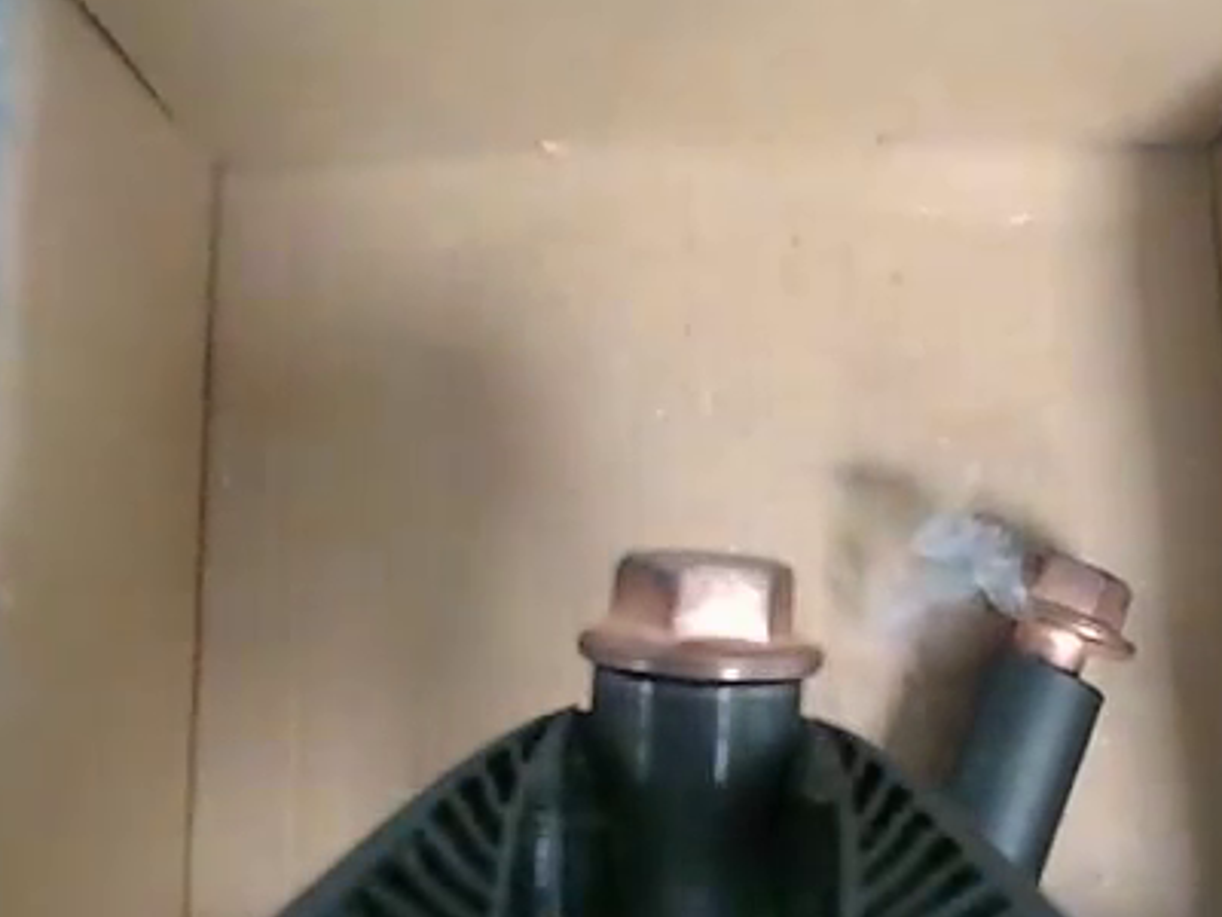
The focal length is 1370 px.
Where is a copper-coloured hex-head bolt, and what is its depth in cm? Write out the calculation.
Pixel: (691, 615)
Edge pixels: (701, 551), (701, 680)
Size in the image = 680 - 551 = 129 px
Actual size ≈ 1.1 cm
Depth = focal length · actual size / size in the image = 1370 · 1.1 / 129 = 11.7 cm
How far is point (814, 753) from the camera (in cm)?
12.0
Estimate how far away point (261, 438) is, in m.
0.208
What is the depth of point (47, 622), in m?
0.161
